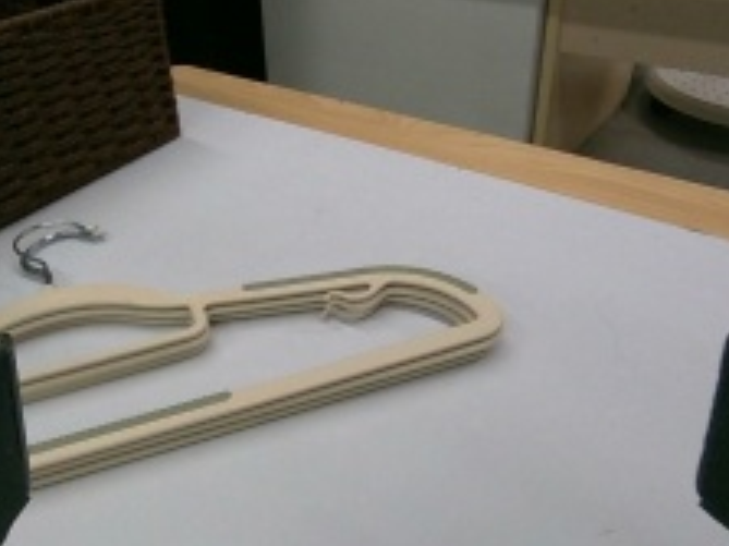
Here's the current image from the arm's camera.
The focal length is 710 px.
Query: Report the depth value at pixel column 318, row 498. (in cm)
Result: ~27.8 cm
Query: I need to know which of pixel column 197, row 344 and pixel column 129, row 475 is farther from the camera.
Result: pixel column 197, row 344
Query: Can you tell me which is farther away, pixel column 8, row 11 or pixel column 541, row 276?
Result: pixel column 8, row 11
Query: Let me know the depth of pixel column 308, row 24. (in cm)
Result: ~165.5 cm
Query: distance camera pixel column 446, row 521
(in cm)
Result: ~26.9 cm
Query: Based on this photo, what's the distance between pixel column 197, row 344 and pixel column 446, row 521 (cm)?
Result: ~15.2 cm
